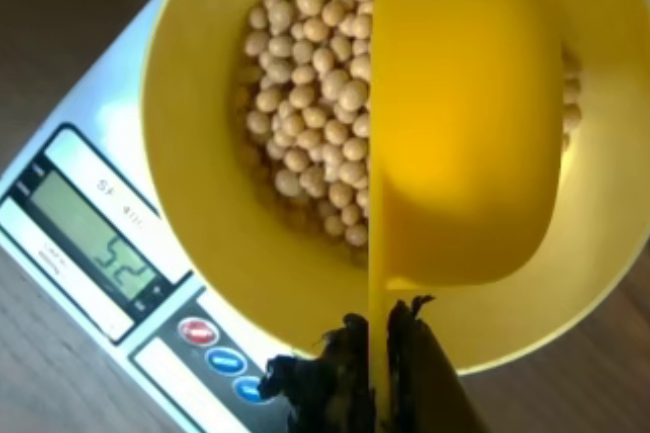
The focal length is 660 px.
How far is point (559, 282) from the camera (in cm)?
15.7
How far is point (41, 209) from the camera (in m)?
0.233
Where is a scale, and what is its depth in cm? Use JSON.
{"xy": [71, 205], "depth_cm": 23.0}
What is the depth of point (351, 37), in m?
0.174
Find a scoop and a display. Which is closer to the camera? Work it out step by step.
Scoop: at (480, 136), depth ≈ 9.9 cm
Display: at (126, 268), depth ≈ 23.2 cm
Comparison: 9.9 < 23.2
Closer: scoop
